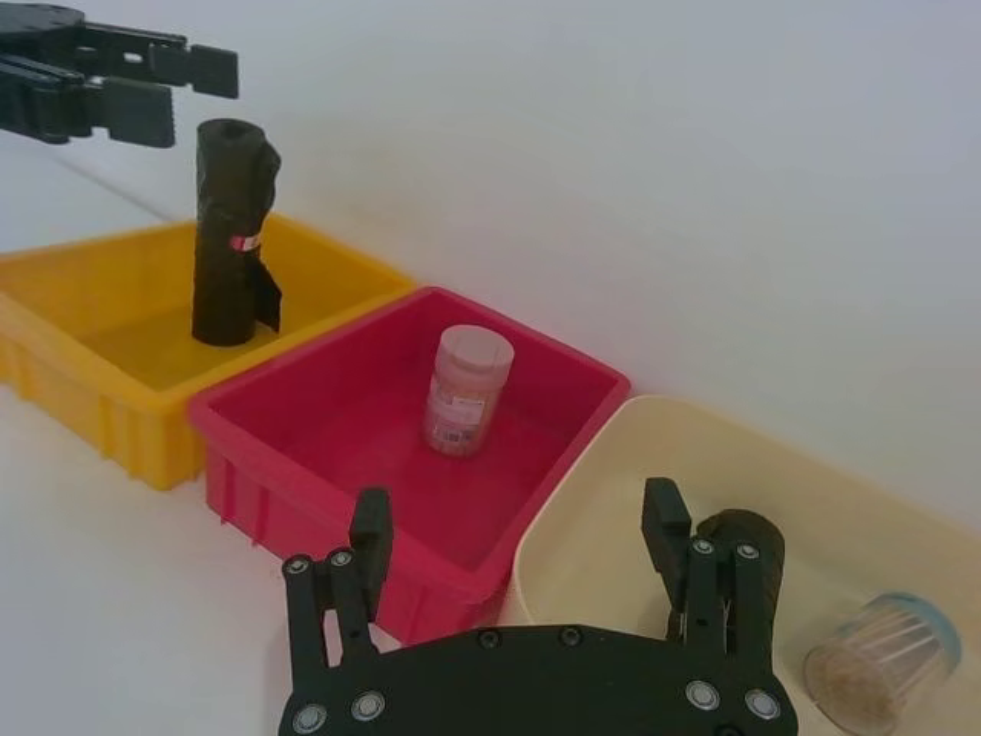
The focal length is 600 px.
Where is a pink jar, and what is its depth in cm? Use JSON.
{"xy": [475, 359], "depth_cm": 38.0}
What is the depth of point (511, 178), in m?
0.43
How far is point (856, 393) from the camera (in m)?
0.37
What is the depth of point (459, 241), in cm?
47.2
